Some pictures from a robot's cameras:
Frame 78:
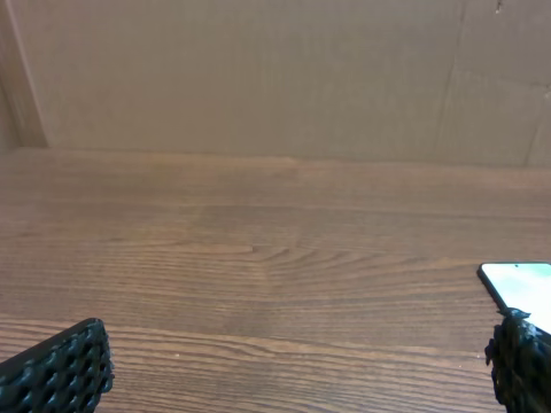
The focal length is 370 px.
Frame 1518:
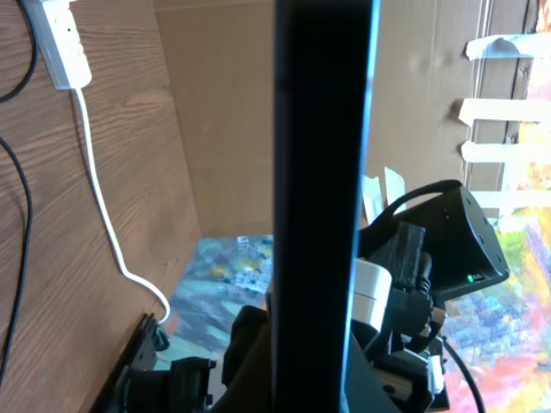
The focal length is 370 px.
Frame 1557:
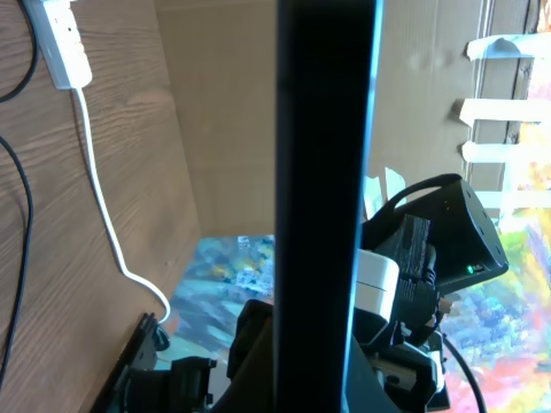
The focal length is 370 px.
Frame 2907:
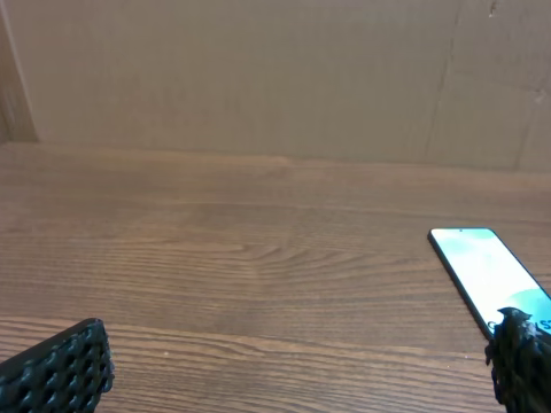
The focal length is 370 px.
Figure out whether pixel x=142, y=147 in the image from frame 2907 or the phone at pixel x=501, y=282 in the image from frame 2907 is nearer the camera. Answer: the phone at pixel x=501, y=282 in the image from frame 2907
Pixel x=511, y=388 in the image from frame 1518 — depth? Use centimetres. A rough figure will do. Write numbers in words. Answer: one hundred twenty-nine centimetres
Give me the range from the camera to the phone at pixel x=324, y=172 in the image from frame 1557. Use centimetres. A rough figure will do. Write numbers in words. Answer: five centimetres
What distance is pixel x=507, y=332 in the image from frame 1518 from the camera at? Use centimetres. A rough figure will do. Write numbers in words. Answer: one hundred twenty centimetres
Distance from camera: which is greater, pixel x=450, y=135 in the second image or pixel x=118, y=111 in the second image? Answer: pixel x=450, y=135 in the second image
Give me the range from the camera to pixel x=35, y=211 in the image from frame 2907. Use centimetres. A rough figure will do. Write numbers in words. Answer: forty-seven centimetres
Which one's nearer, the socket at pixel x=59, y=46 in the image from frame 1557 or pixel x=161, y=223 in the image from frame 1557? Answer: the socket at pixel x=59, y=46 in the image from frame 1557
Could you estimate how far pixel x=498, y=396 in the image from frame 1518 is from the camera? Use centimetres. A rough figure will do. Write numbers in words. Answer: one hundred thirty centimetres
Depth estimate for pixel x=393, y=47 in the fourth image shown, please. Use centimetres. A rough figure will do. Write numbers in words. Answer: fifty-two centimetres
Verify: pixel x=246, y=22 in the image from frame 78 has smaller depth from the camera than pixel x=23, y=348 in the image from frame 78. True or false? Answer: false
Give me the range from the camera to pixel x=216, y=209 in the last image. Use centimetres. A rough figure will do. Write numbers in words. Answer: forty-eight centimetres
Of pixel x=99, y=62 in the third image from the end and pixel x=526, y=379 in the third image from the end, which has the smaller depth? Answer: pixel x=99, y=62 in the third image from the end
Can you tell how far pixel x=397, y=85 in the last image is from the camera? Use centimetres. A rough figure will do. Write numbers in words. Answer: fifty-four centimetres
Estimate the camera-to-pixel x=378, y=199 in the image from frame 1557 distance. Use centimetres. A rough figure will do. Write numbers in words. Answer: one hundred one centimetres
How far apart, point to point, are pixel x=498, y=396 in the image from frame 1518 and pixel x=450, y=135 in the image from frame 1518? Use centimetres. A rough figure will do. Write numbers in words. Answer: one hundred one centimetres
